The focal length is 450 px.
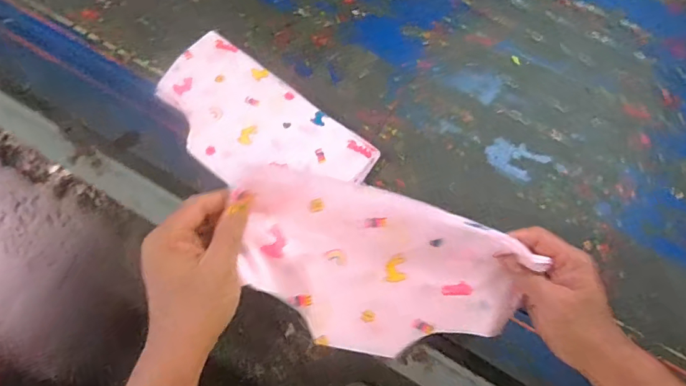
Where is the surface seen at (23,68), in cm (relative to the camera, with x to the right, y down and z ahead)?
(-47.9, -18.7, 67.7)

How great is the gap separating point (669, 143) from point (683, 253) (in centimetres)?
16.9

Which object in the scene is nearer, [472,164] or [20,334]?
[472,164]

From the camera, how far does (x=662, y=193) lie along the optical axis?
0.625 m

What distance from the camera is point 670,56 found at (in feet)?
2.352

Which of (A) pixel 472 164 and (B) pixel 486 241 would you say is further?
(A) pixel 472 164

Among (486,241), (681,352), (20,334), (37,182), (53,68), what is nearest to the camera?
(486,241)

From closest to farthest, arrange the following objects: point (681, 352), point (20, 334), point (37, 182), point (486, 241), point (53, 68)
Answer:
point (486, 241) → point (681, 352) → point (53, 68) → point (20, 334) → point (37, 182)

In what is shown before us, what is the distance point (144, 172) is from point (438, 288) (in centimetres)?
44.1

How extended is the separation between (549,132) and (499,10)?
230mm

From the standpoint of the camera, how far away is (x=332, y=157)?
23.62 inches

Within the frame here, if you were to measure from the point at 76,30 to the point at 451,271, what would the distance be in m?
0.677

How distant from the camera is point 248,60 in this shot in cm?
64.8

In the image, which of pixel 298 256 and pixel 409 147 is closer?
pixel 298 256

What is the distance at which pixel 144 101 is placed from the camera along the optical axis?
665 mm

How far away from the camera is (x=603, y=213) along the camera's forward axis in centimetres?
61.3

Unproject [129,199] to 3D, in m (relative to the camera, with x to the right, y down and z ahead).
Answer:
(-0.290, 0.009, 0.612)

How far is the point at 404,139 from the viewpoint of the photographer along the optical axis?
0.649 metres

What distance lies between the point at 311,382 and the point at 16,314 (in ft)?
3.344

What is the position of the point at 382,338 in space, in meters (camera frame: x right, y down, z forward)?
(0.039, 0.144, 0.447)

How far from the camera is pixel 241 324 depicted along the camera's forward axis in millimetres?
1414

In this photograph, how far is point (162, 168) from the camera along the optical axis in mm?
644

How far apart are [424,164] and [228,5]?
1.325 ft
